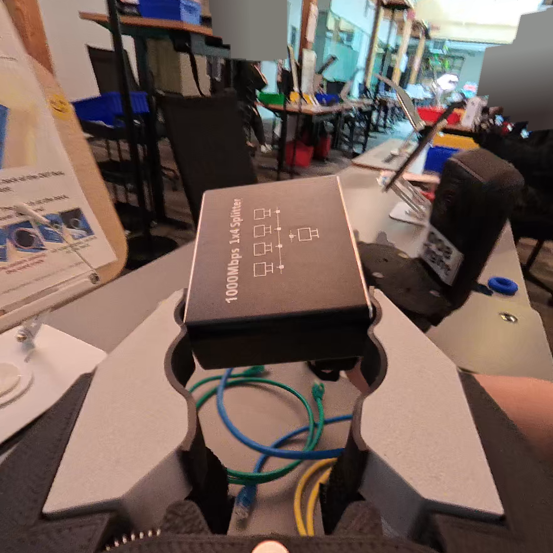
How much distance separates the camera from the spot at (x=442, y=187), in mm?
Somewhere near 222 mm.

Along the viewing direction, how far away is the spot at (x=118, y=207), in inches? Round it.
It's 108 in away.

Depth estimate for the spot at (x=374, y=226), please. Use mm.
Looks like 1181 mm.

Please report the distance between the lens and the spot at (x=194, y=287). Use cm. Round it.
It's roughly 12 cm from the lens.

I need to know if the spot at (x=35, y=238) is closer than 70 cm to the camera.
yes

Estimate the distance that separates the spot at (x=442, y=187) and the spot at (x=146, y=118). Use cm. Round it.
About 262 cm apart.

